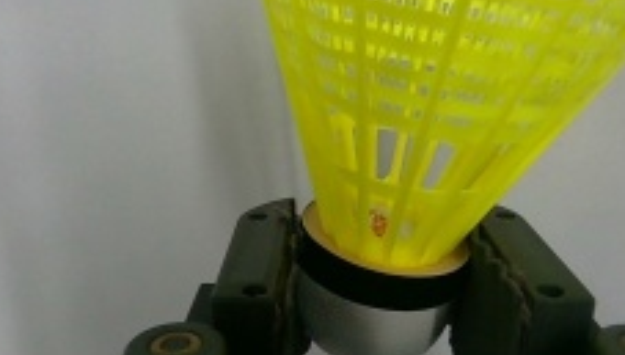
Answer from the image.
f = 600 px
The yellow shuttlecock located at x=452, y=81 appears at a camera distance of 67 millimetres.
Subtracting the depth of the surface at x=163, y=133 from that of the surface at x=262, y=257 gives -53 millimetres.
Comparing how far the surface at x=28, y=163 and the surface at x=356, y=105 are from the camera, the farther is the surface at x=28, y=163.
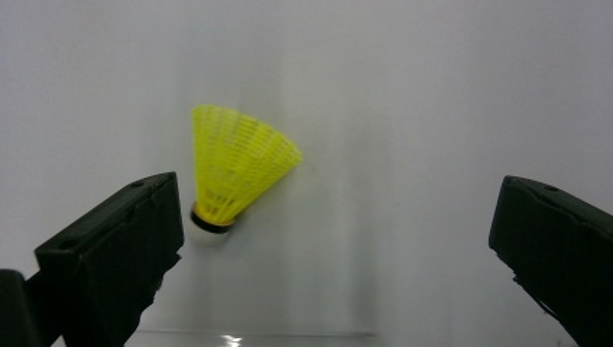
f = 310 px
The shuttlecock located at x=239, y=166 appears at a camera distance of 189 millimetres.
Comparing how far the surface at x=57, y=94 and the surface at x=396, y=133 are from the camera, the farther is the surface at x=57, y=94.
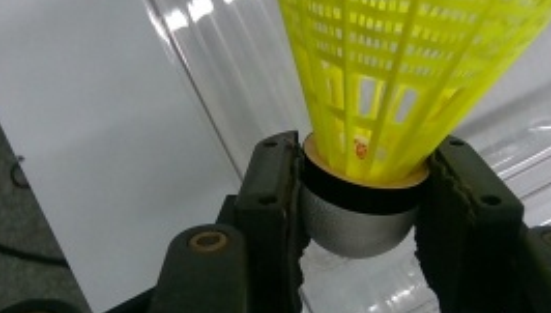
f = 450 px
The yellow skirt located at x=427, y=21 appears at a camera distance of 62 millimetres.
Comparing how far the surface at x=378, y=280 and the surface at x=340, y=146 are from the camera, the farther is the surface at x=378, y=280.
